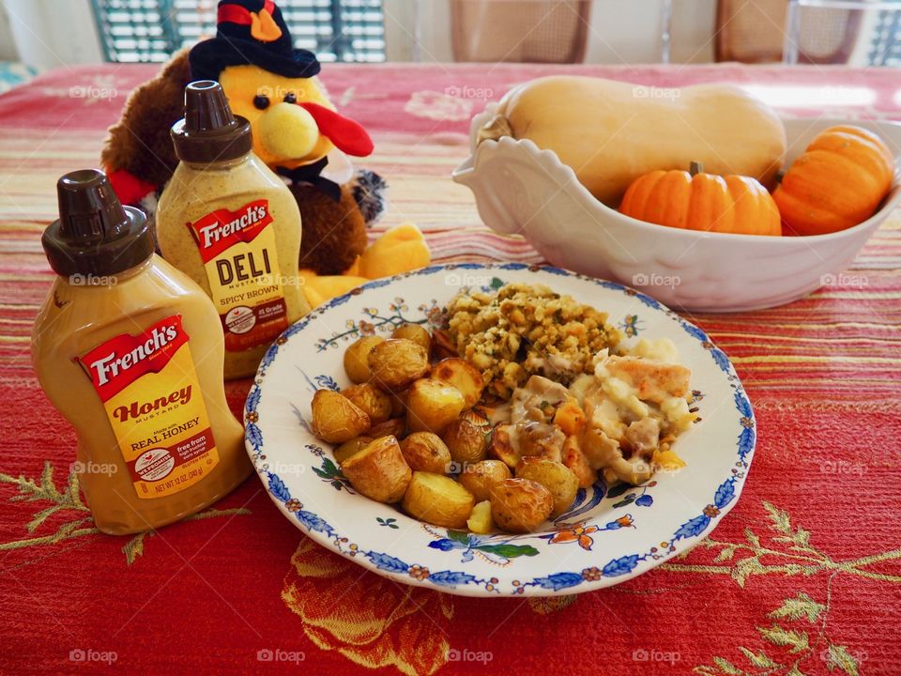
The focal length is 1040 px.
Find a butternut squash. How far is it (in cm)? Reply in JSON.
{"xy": [640, 129], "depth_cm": 76.3}
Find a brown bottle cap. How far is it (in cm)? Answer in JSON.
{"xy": [95, 228], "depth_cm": 48.1}
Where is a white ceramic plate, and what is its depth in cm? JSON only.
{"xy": [496, 560], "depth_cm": 49.8}
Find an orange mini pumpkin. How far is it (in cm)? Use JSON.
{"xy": [702, 202], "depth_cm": 69.7}
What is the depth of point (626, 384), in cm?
58.5
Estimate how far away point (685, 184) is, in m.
0.70
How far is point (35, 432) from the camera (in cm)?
61.5
